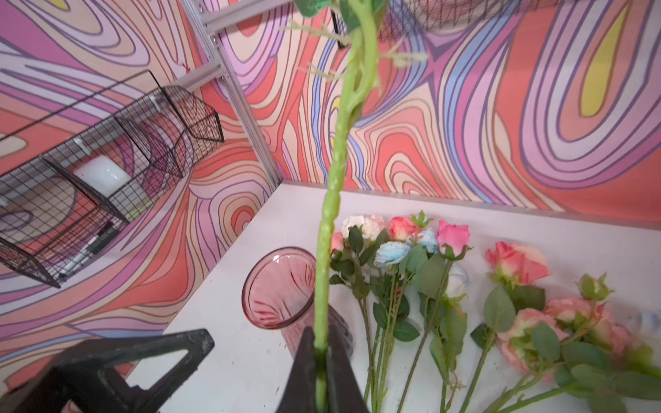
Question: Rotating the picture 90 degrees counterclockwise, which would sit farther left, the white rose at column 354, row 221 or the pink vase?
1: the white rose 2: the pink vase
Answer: 1

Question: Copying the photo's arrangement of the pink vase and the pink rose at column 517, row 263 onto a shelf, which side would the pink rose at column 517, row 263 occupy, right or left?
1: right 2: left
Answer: 1

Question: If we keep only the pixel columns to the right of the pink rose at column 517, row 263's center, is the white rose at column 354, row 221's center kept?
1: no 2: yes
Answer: 1

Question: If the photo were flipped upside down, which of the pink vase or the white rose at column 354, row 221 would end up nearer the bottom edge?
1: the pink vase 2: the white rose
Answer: 2

